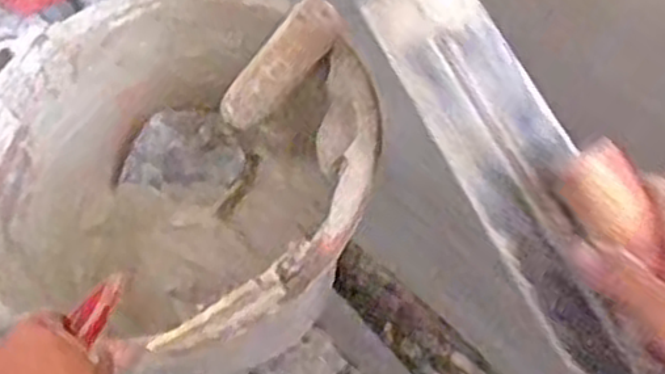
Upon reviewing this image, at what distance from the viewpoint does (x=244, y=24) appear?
0.652 m

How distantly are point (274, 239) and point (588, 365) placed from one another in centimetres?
29.7

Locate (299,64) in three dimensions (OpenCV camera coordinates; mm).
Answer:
(-21, -80, 592)

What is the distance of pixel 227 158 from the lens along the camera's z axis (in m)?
0.742

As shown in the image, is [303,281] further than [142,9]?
No

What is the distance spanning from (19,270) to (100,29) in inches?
7.08

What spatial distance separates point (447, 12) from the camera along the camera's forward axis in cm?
53.5

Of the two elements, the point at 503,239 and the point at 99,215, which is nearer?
the point at 503,239

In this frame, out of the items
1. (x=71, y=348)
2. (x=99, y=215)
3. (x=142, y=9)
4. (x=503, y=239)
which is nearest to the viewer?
(x=71, y=348)

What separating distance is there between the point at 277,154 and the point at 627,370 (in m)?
0.334

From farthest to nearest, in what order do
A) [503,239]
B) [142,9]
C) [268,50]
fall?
[142,9] > [268,50] > [503,239]

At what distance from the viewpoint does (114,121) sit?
0.733 meters

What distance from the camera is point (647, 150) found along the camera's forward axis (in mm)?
955

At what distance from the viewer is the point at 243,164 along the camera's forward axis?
74.2 cm

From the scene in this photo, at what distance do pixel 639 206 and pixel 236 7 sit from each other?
12.67 inches

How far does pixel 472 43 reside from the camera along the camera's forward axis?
0.536 metres

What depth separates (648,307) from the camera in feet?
1.444

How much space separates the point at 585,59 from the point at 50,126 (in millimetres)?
551

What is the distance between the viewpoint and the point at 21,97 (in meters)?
0.636

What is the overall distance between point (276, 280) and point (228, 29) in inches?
8.76

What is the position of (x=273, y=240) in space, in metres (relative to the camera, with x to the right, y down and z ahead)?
(-0.047, 0.043, 0.732)

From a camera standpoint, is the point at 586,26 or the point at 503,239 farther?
the point at 586,26

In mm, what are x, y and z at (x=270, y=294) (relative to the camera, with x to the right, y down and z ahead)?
(-35, 62, 524)
